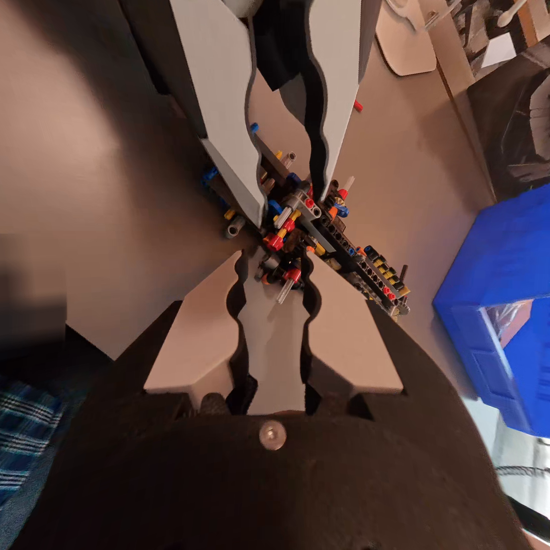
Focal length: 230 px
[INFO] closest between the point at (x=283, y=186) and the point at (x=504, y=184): the point at (x=283, y=186)
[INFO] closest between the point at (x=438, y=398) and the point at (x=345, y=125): the point at (x=438, y=398)
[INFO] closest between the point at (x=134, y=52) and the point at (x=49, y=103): the point at (x=49, y=103)
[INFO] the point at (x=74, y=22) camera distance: 12.3cm
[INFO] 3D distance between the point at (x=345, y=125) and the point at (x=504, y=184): 53.4cm
